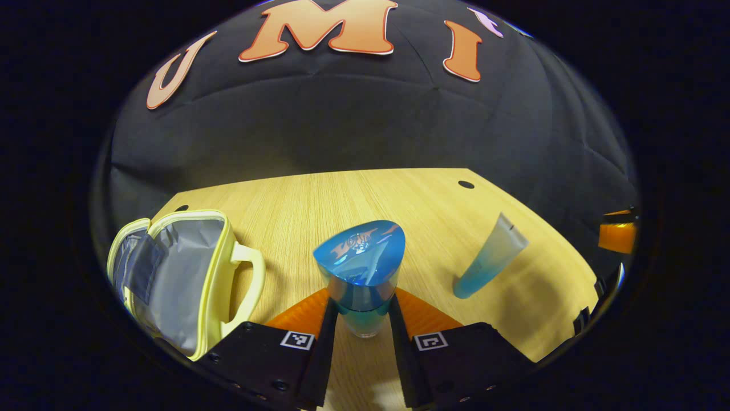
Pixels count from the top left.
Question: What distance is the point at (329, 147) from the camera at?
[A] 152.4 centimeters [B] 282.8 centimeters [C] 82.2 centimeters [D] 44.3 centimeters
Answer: D

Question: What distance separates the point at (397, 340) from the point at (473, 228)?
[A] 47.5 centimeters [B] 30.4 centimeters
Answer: B

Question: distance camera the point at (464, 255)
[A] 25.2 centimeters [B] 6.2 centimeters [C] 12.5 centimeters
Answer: A

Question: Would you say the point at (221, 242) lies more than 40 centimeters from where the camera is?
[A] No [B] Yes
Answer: A

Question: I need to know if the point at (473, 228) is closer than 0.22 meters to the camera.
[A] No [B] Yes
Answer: A

